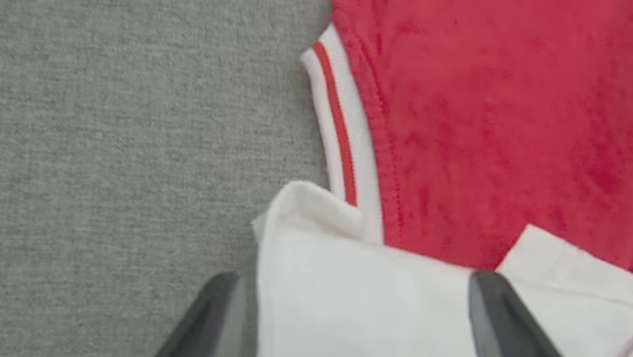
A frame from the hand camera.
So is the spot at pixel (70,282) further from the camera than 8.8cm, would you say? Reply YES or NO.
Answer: YES
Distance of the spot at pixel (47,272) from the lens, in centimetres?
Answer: 14.8
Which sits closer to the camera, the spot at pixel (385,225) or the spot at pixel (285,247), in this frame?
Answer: spot at pixel (285,247)
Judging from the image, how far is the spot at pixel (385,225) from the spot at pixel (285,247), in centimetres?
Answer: 4.2
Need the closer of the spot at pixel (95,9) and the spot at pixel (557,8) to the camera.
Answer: spot at pixel (95,9)
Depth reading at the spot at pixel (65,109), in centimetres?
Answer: 16.3
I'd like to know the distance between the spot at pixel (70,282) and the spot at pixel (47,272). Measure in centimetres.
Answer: 0.6
